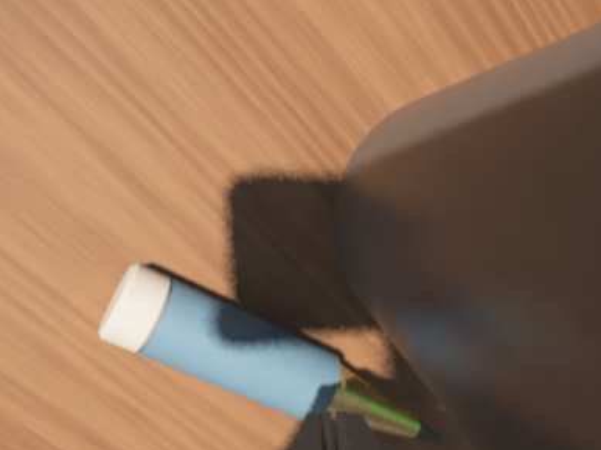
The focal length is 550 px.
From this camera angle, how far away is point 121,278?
0.410ft

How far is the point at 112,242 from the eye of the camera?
0.12 metres

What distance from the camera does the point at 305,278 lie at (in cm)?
13.7

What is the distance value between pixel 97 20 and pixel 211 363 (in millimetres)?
74

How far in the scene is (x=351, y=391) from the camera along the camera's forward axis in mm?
129

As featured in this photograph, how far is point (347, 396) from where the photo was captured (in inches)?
5.02

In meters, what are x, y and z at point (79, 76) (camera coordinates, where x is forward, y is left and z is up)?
(0.117, 0.045, 0.030)

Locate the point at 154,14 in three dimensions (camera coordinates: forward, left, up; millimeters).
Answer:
(119, 30, 43)

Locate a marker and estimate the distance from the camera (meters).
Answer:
(243, 354), 0.117 meters

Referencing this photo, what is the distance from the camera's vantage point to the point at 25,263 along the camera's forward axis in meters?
0.12

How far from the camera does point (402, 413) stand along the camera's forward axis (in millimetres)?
137

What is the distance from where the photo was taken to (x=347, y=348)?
0.469 ft

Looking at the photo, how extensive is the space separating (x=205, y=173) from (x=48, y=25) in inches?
1.66
